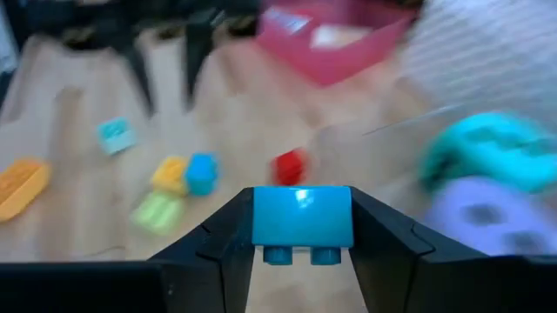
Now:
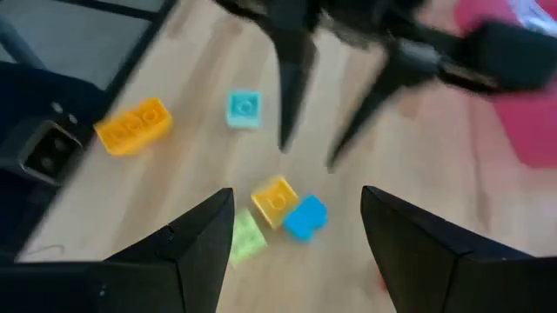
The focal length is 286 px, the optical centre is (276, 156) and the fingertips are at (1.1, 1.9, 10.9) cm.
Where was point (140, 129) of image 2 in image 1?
[17, 184]
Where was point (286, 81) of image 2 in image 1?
[133, 61]
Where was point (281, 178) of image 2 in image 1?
[169, 155]
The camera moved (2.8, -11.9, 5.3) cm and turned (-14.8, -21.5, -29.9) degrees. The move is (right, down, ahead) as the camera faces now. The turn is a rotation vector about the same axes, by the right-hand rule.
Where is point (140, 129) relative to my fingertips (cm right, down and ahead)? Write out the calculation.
Match in image 1: (17, 184)
Lens distortion: small
Without the rotation = (17, 184) rotated by (14.8, 21.5, 29.9) degrees = (190, 26)
Shift in y = 26 − 129 = -103 px
Pixels from centre = 26 − 156 = -130 px
Depth = (focal length × move down − pixels from centre × move ahead) / shift = (286 × (-11.9) − (-130) × 5.3) / (-103) = (-3403.4 − (-689)) / (-103) = -2714.4 / (-103) = 26.4 cm
Right of the camera = (x − centre x) × depth / focal length = (140 − 276) × 26.4 / 286 = -12.6 cm
Down from the camera = (y − centre y) × depth / focal length = (129 − 156) × 26.4 / 286 = -2.5 cm
Offset = (right, down, depth) − fingertips = (-12.6, -2.5, 26.4) − (1.1, 1.9, 10.9) = (-13.7, -4.4, 15.5) cm
Between the fingers? no
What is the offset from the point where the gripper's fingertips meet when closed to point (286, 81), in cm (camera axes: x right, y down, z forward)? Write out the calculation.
Match in image 1: (133, 61)
Lens distortion: small
Without the rotation = (133, 61) rotated by (14.8, 21.5, 29.9) degrees = (323, -55)
Shift in y = -55 − 81 = -136 px
Pixels from centre = -55 − 156 = -211 px
Depth = (focal length × move down − pixels from centre × move ahead) / shift = (286 × (-11.9) − (-211) × 5.3) / (-136) = (-3403.4 − (-1118.3)) / (-136) = -2285.1 / (-136) = 16.8 cm
Right of the camera = (x − centre x) × depth / focal length = (286 − 276) × 16.8 / 286 = 0.6 cm
Down from the camera = (y − centre y) × depth / focal length = (81 − 156) × 16.8 / 286 = -4.4 cm
Offset = (right, down, depth) − fingertips = (0.6, -4.4, 16.8) − (1.1, 1.9, 10.9) = (-0.5, -6.3, 5.9) cm
Between the fingers? no
